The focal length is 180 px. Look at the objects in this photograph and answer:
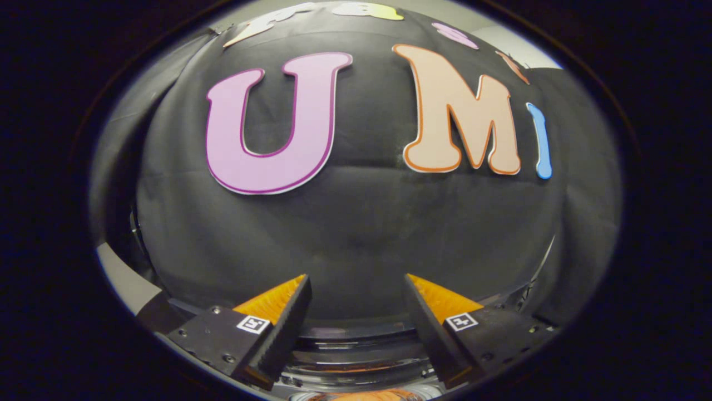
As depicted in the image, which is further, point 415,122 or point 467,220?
point 467,220

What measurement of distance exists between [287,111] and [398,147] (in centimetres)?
19.9

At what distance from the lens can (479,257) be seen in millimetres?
336

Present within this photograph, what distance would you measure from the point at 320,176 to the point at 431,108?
0.235m

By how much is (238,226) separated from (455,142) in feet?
1.405

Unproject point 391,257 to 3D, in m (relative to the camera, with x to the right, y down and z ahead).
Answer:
(0.058, 0.101, 0.310)

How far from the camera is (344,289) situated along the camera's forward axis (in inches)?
12.40

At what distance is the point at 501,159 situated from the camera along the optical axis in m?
0.292

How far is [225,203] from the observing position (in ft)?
0.869

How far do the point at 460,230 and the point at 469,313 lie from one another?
284 mm

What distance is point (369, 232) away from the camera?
29.7 centimetres

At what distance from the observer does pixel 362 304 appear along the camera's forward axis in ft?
1.072

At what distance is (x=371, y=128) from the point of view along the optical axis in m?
0.263

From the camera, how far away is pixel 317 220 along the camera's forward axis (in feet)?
0.937

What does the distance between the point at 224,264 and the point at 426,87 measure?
1.842 ft

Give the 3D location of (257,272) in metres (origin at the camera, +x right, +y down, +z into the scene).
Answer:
(-0.199, 0.145, 0.295)

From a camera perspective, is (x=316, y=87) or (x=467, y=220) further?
(x=467, y=220)

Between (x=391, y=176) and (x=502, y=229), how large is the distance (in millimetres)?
312

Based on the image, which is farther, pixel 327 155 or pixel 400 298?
pixel 400 298

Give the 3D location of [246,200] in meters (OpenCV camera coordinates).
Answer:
(-0.193, -0.014, 0.269)

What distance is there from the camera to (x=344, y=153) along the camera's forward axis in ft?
0.878
